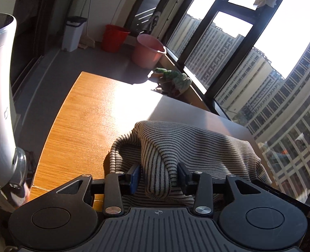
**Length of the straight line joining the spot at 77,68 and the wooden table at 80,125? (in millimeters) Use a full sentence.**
Taking depth into account, the spot at 77,68 and the wooden table at 80,125 are 1315 mm apart.

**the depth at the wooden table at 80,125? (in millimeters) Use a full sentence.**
The distance from the camera to the wooden table at 80,125 comes out to 216 mm.

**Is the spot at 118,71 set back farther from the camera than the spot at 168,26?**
no

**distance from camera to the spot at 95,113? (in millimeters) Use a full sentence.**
Along the camera's viewing axis, the spot at 95,113 is 247 mm out.

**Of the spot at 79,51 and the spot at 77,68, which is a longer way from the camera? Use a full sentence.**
In this photo, of the spot at 79,51 and the spot at 77,68, the more distant one is the spot at 79,51.

